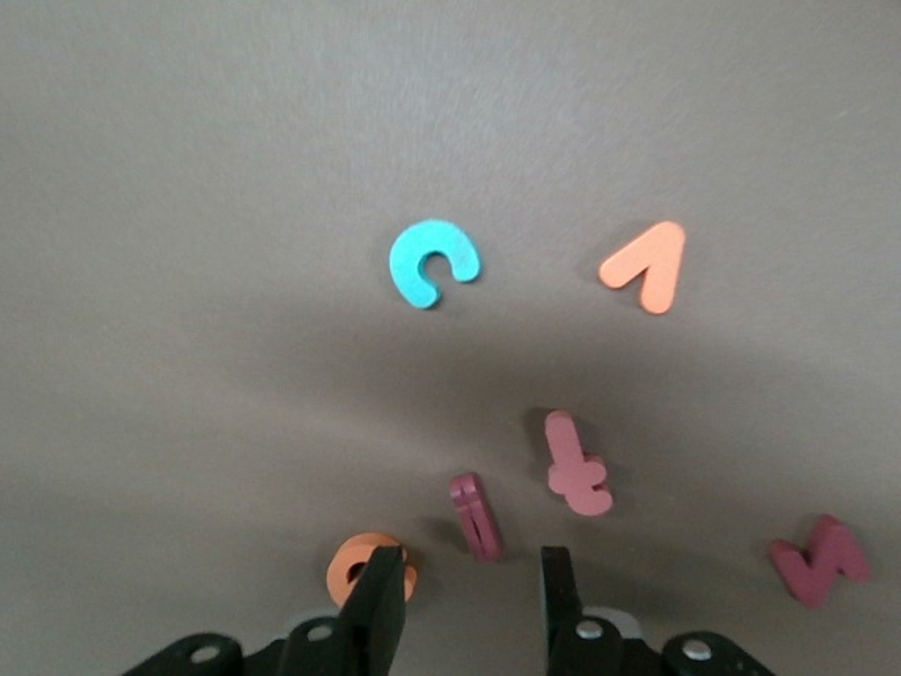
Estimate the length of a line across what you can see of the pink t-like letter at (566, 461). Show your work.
True span ≈ 3.2 cm
Endpoints: (544, 430), (603, 513)
Span in the image = √((603 − 544)² + (513 − 430)²) = 102 px
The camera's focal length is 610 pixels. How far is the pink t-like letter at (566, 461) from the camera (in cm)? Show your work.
Distance from the camera = focal length × true span / span in the image = 610 × 3.2 / 102 = 19.1 cm
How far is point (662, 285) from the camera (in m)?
0.173
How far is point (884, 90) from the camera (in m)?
0.170
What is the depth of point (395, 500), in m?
0.191
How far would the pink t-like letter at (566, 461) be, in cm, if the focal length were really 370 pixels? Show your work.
Distance from the camera = focal length × true span / span in the image = 370 × 3.2 / 102 = 11.6 cm
